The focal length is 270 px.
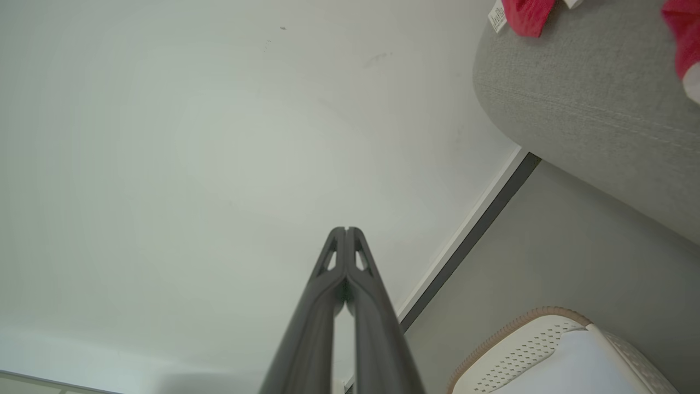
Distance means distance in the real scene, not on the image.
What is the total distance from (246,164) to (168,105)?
0.170 meters

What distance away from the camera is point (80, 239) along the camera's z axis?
0.604 metres

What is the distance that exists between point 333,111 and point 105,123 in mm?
435

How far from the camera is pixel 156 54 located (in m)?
0.440

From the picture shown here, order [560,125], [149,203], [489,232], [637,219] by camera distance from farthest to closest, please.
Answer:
[489,232] > [149,203] > [637,219] > [560,125]

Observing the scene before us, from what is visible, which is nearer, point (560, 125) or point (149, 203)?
point (560, 125)

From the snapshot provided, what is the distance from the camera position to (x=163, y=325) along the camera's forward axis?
2.522 ft

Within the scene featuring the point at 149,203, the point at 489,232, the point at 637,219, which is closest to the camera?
the point at 637,219

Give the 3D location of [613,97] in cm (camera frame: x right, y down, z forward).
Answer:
(18.6, -8.6, 17.5)

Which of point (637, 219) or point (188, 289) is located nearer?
point (637, 219)

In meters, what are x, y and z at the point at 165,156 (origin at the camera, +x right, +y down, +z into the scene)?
(-0.367, -0.127, 0.528)

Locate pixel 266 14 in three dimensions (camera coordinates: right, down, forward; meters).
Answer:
(-0.135, -0.335, 0.425)

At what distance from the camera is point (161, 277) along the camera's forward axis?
679mm

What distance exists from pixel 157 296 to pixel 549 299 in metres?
0.933

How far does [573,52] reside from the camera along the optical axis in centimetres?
20.2

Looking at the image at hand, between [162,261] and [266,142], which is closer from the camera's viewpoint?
[266,142]

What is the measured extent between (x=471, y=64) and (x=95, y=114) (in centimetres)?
70.6

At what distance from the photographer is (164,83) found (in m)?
0.464

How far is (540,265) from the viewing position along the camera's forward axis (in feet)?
1.749

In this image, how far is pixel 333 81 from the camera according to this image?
0.482 m

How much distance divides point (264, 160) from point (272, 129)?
0.219 ft

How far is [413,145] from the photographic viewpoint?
0.553 m

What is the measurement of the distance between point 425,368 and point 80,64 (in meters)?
1.021
